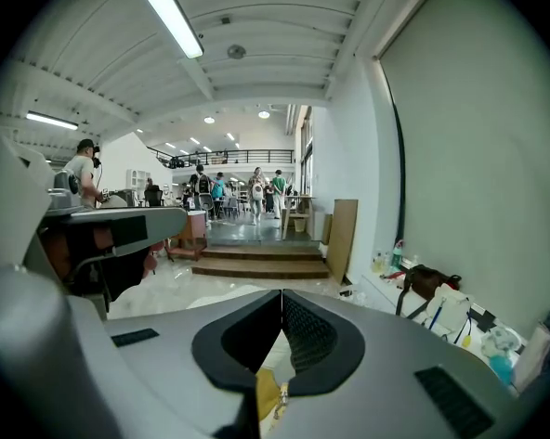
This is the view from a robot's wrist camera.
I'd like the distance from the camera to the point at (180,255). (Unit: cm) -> The point at (180,255) sits about 196 cm away.
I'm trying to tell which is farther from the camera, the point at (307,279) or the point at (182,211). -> Probably the point at (307,279).
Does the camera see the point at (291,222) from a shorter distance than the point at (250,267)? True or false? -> false
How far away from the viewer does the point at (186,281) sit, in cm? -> Looks like 148 cm.
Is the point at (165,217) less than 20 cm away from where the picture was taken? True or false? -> true
